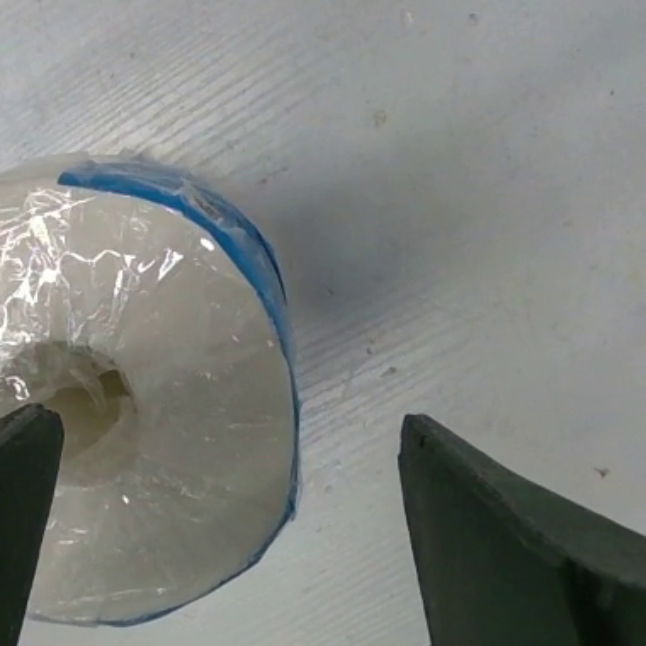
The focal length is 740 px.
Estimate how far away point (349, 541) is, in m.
0.287
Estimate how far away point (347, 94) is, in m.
0.248
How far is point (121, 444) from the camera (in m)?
0.170
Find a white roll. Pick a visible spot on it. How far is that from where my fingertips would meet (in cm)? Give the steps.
Where the fingertips would meet: pixel (225, 426), depth ≈ 14.9 cm
White roll: pixel (77, 291), depth ≈ 16.0 cm
Ahead = object depth - fingertip depth = 16.0 - 14.9 = 1.1 cm
Right of the fingertips ≈ -3.3 cm
Down from the fingertips ≈ -2.8 cm
Total distance = √(ahead² + right² + down²) = √(1.1² + (-3.3)² + (-2.8)²) = 4.5 cm
